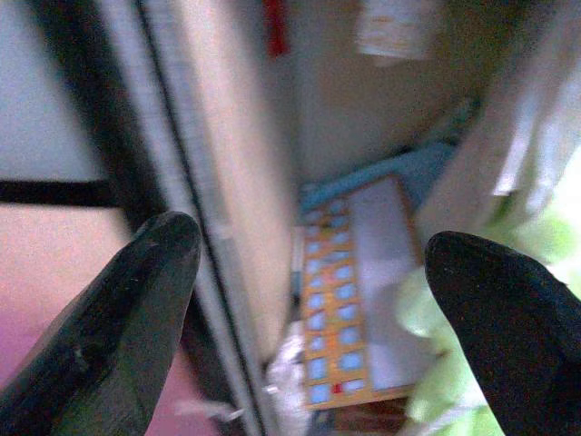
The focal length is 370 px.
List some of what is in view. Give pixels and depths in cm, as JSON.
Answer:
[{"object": "patterned board", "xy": [349, 319], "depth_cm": 55.0}]

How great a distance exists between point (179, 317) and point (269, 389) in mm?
463

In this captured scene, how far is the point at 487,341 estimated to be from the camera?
0.252 ft

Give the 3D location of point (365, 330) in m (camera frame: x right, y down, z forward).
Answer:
(0.102, 0.160, 0.525)

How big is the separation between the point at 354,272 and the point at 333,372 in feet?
0.512

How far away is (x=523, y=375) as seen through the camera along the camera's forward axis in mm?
66

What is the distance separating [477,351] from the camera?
8.2 cm

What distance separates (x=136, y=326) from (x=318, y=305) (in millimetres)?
552

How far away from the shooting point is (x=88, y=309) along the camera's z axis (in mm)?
61

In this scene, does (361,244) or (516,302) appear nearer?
(516,302)

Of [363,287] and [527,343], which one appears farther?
[363,287]

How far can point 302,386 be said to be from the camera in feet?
1.740

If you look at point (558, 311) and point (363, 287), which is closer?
point (558, 311)

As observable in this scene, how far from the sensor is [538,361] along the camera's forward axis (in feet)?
0.202

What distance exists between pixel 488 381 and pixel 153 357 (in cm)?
6.9

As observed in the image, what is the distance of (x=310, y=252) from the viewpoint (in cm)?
67.6

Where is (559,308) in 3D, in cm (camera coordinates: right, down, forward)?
(4.4, 1.5, 6.1)

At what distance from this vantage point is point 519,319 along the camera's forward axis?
0.065 meters
